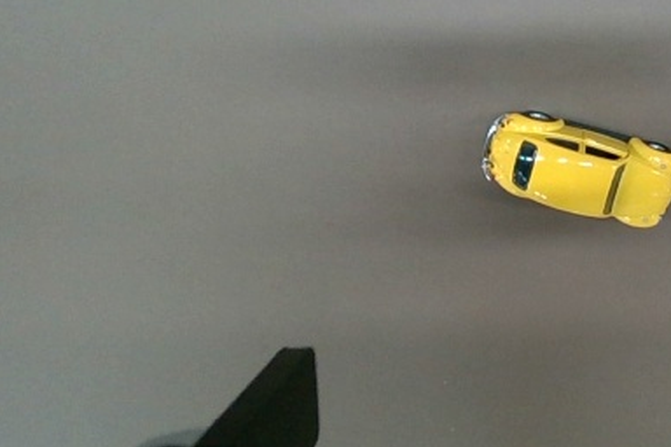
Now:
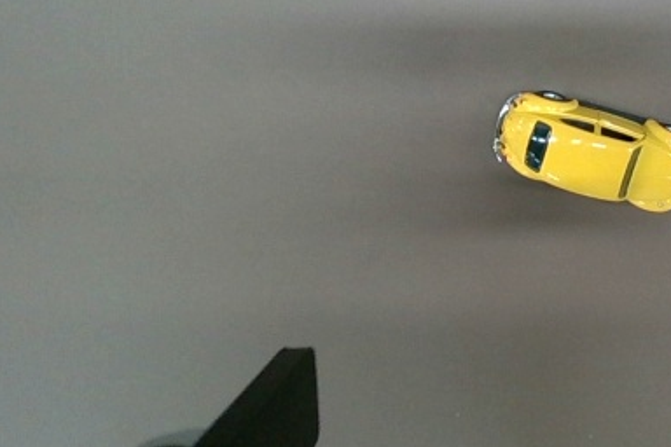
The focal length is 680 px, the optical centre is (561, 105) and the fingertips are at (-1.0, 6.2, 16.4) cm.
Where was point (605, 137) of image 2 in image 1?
[589, 155]
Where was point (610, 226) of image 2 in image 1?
[598, 241]
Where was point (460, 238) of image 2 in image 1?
[452, 254]
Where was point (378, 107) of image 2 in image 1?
[370, 128]
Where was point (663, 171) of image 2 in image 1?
[647, 188]
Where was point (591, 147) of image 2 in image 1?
[576, 165]
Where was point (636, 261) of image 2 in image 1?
[625, 275]
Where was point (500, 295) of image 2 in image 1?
[492, 309]
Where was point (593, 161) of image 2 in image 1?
[578, 179]
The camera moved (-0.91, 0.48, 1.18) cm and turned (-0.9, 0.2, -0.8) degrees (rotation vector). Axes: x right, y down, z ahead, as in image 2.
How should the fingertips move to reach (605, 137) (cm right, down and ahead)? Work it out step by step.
In image 1: (589, 155)
Lens distortion: small
With the camera's turn undone = (589, 155) rotated by (0.9, -0.2, 0.8) degrees = (586, 145)
Shift in x = 586 - 605 = -19 px
Pixels from centre = 586 - 561 = 25 px
Depth = (focal length * move right - pixels from centre * move ahead) / shift = (680 * (-0.91) - 25 * 1.18) / (-19) = (-618.8 - 29.5) / (-19) = -648.3 / (-19) = 34.1 cm
Right of the camera = (x - centre x) * depth / focal length = (605 - 561) * 34.1 / 680 = 2.2 cm
Down from the camera = (y - centre y) * depth / focal length = (137 - 105) * 34.1 / 680 = 1.6 cm
From the fingertips = (right, down, depth) - fingertips = (2.2, 1.6, 34.1) - (-1.0, 6.2, 16.4) = (3.2, -4.6, 17.7) cm
Between the fingers? no
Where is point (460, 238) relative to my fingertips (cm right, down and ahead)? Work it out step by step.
In image 1: (452, 254)
Lens distortion: small
With the camera's turn undone = (452, 254) rotated by (0.9, -0.2, 0.8) degrees = (448, 241)
Shift in x = 448 - 460 = -12 px
Pixels from centre = 448 - 561 = -113 px
Depth = (focal length * move right - pixels from centre * move ahead) / shift = (680 * (-0.91) - (-113) * 1.18) / (-12) = (-618.8 - (-133.34)) / (-12) = -485.46 / (-12) = 40.5 cm
Right of the camera = (x - centre x) * depth / focal length = (460 - 561) * 40.5 / 680 = -6.0 cm
Down from the camera = (y - centre y) * depth / focal length = (238 - 105) * 40.5 / 680 = 7.9 cm
From the fingertips = (right, down, depth) - fingertips = (-6.0, 7.9, 40.5) - (-1.0, 6.2, 16.4) = (-5.0, 1.7, 24.1) cm
Between the fingers? no
